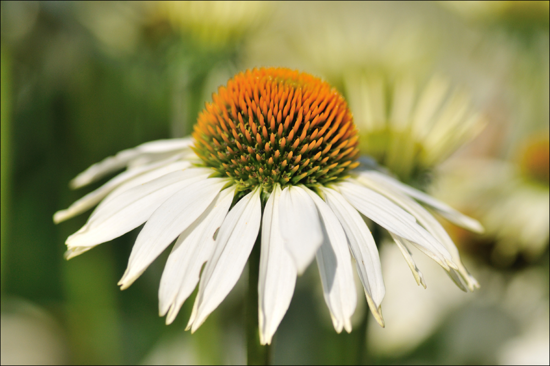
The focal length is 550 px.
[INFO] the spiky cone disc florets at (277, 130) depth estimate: 12cm
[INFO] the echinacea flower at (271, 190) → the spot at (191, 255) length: 2cm
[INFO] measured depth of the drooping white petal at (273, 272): 10cm
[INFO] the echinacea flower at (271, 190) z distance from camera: 11cm
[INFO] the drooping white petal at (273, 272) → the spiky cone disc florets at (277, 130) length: 4cm
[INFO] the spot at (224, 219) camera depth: 11cm
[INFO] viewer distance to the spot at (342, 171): 13cm
